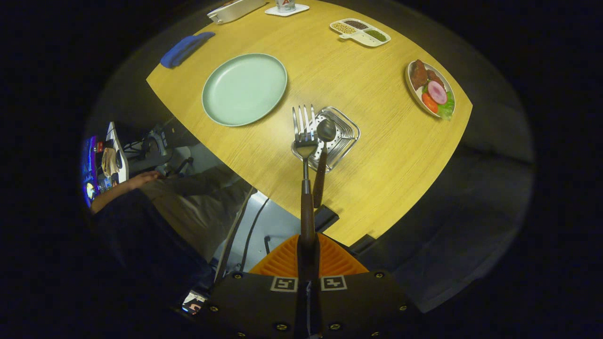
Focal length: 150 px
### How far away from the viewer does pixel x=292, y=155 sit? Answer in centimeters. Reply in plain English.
In camera coordinates, pixel x=292, y=155 has a depth of 32cm.

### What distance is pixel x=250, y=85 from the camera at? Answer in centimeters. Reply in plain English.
Along the camera's viewing axis, pixel x=250, y=85 is 27cm out.

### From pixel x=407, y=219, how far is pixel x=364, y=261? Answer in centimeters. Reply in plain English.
The Euclidean distance from pixel x=407, y=219 to pixel x=364, y=261 measures 19cm.

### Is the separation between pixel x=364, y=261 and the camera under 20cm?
nope

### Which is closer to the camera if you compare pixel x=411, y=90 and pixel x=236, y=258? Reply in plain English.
Of pixel x=411, y=90 and pixel x=236, y=258, the camera is closer to pixel x=411, y=90.

